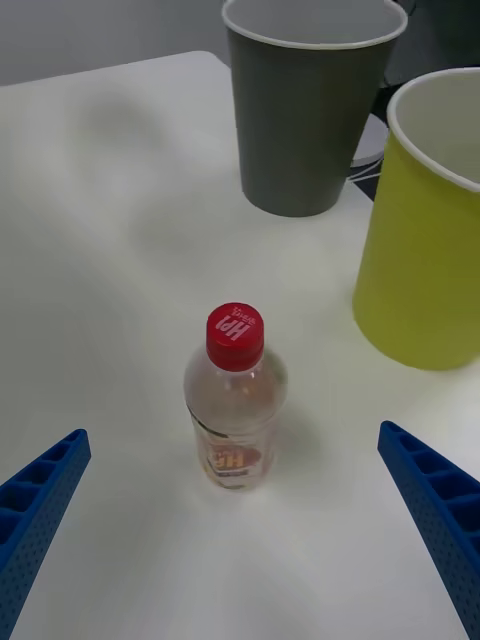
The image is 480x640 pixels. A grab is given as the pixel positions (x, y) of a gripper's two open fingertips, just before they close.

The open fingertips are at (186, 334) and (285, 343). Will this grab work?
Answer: Yes

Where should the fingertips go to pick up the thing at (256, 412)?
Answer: [[172, 340], [289, 393]]

